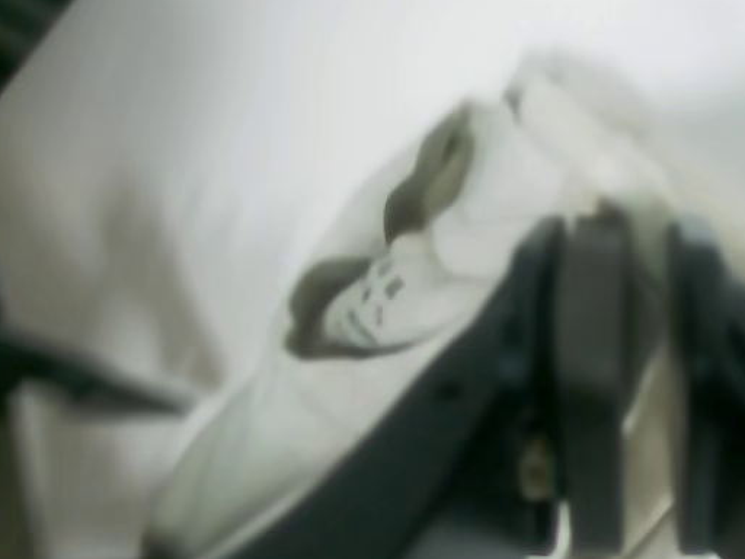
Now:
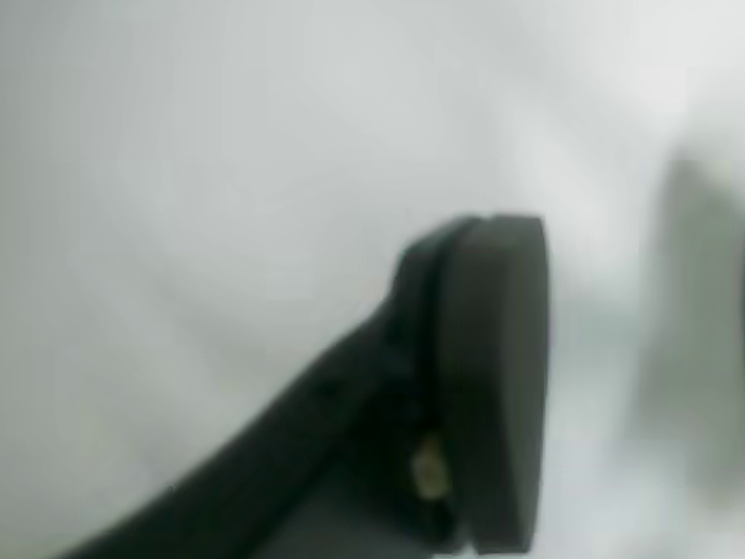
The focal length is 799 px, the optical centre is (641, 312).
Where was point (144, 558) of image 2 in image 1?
on the gripper
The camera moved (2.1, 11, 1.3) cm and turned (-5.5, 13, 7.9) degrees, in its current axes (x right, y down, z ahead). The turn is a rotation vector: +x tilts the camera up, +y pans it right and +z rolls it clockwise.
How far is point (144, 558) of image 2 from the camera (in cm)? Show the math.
Same point in image 1: it moves with the camera, so can't triangulate
Depth by eye ≈ 5.9 cm
